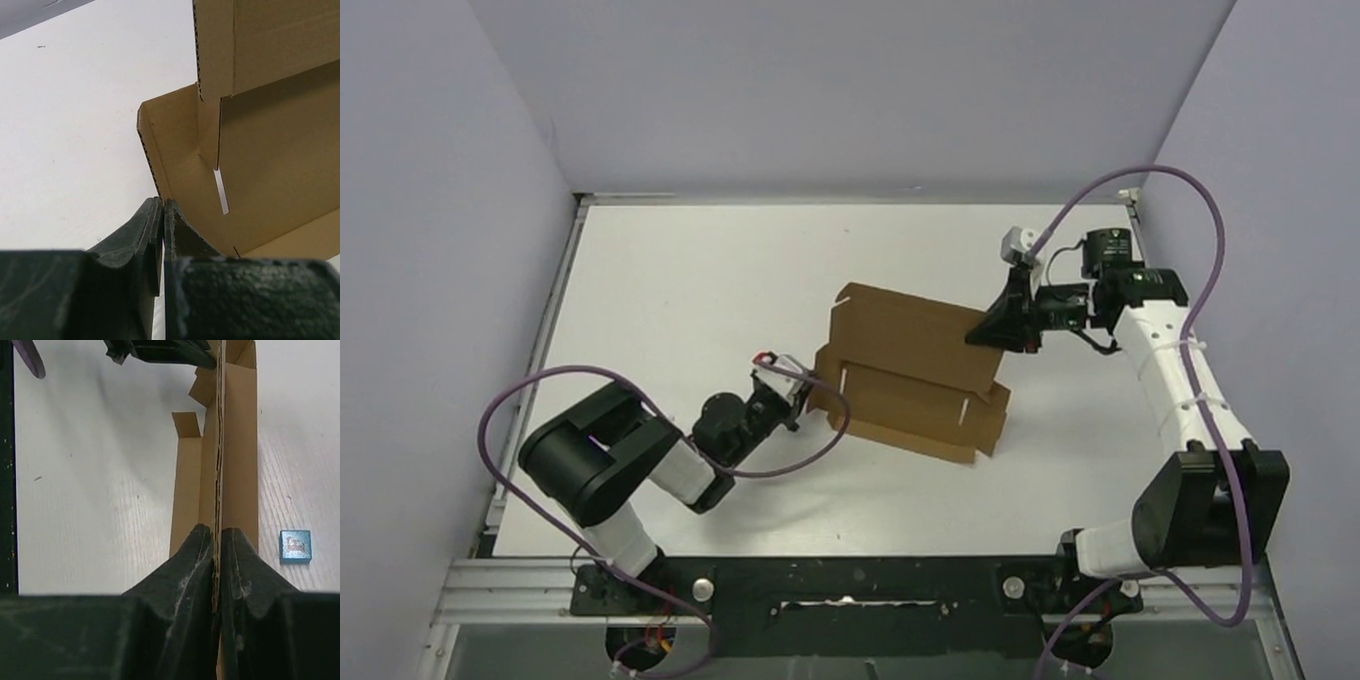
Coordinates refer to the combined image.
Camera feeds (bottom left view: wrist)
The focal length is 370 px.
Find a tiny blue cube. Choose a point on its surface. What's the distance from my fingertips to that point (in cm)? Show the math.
Where the fingertips would meet: pixel (217, 536), depth: about 14.9 cm
Tiny blue cube: pixel (294, 546), depth: about 34.8 cm
Forward = object depth - fingertip depth = 34.8 - 14.9 = 19.9 cm
Right of the fingertips: about 6.9 cm
Down from the fingertips: about 3.4 cm
Total distance = sqrt(forward^2 + right^2 + down^2) = sqrt(19.9^2 + 6.9^2 + 3.4^2) = 21.3 cm
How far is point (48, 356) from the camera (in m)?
0.491
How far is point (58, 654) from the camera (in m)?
0.030
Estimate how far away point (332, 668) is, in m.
0.030
